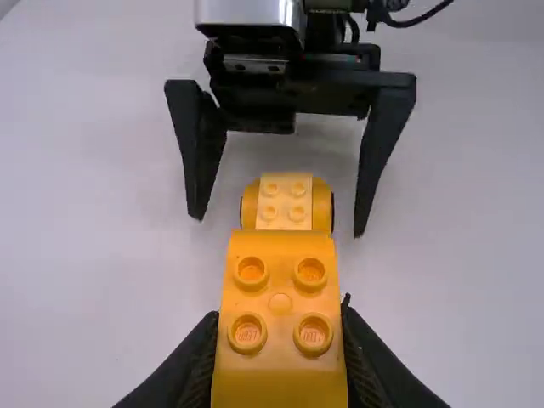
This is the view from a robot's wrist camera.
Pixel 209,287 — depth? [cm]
~21.2 cm
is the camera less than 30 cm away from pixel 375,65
yes
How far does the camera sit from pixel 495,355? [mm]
~180 mm
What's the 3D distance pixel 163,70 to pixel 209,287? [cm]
~23.3 cm
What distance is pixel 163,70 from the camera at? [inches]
~13.0 in
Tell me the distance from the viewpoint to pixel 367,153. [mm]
~176 mm
